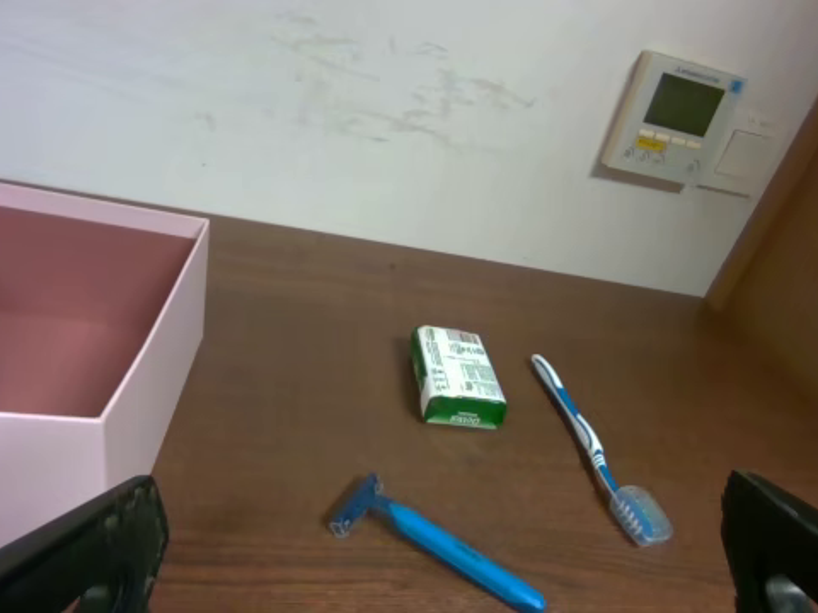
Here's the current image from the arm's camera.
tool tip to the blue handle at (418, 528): 21 cm.
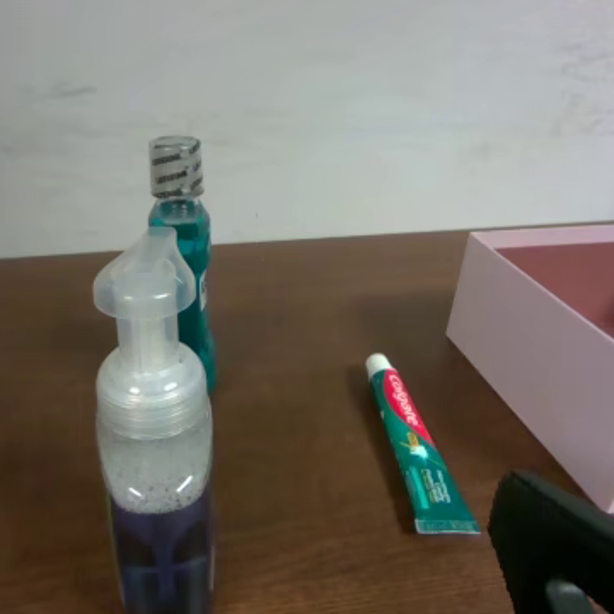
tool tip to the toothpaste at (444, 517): 24 cm.
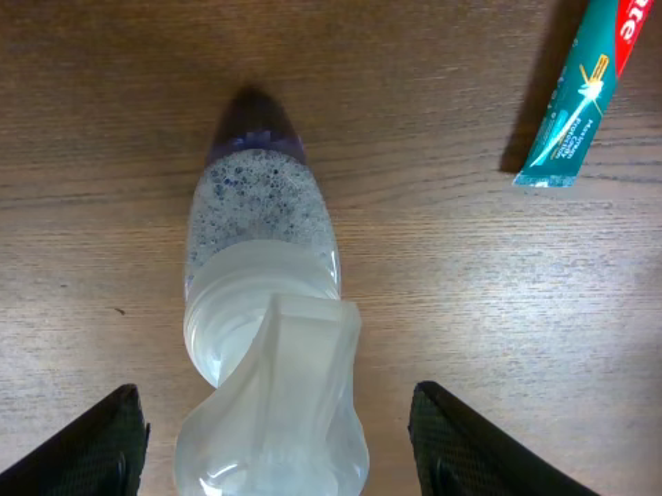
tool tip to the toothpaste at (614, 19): 21 cm.
